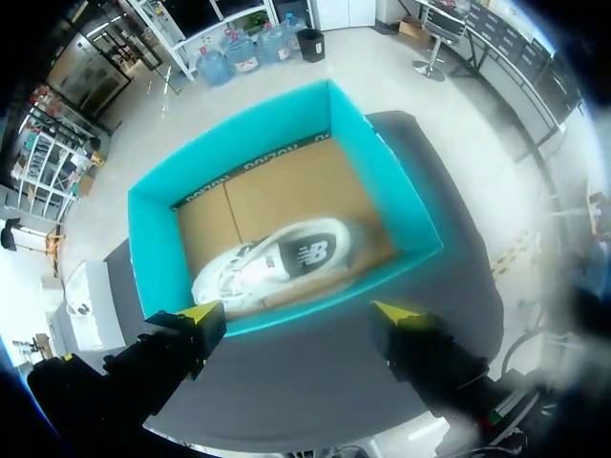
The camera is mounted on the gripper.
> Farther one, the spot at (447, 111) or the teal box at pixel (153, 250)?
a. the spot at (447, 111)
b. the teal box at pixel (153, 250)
a.
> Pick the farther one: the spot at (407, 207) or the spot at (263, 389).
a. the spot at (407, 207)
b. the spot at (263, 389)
b.
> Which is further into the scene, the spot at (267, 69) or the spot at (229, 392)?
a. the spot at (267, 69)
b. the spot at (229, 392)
a.
